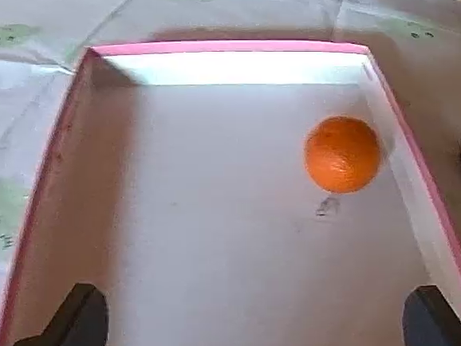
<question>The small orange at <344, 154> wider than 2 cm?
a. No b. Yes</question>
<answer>b</answer>
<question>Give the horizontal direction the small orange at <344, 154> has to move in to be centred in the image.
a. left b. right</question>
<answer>a</answer>
